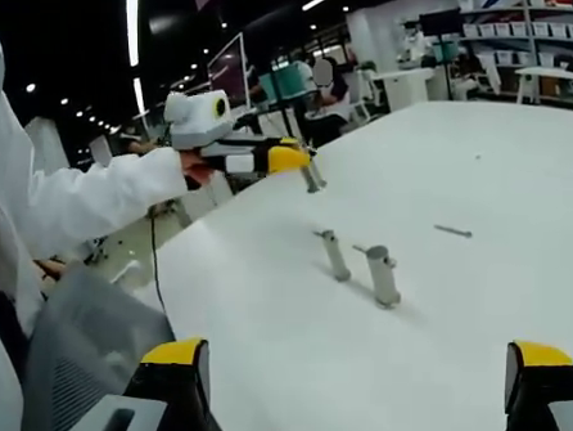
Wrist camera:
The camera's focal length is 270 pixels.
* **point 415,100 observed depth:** 301.1cm.
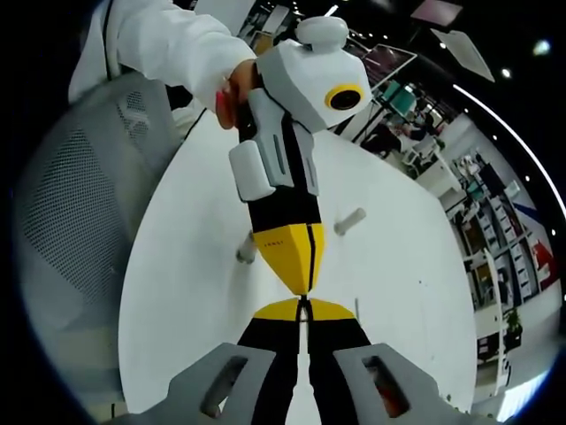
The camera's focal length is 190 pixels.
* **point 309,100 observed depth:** 10.6cm.
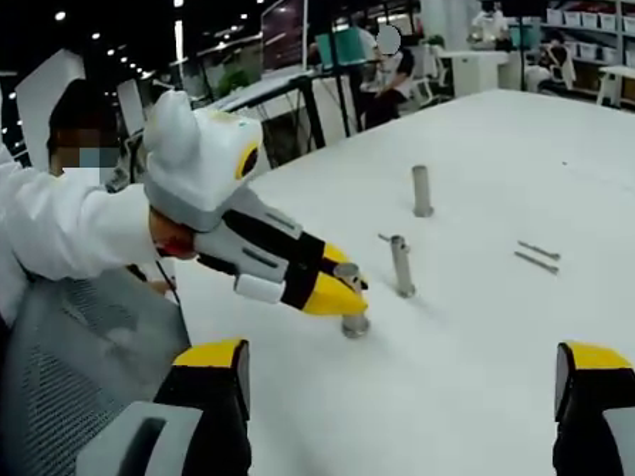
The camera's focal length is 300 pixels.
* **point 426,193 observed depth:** 34.7cm.
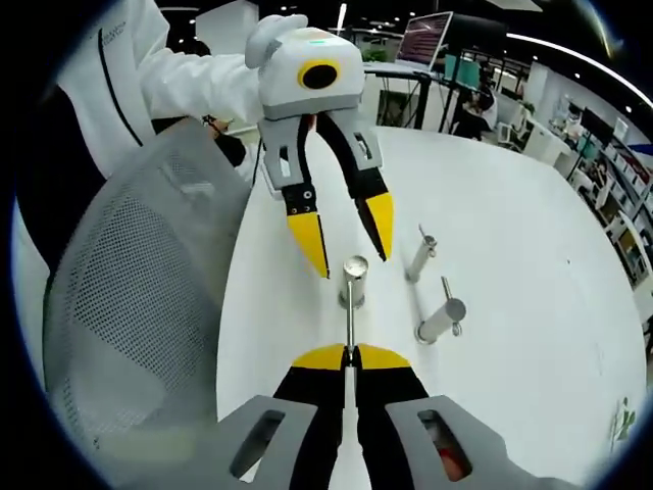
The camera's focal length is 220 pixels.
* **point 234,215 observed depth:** 29.8cm.
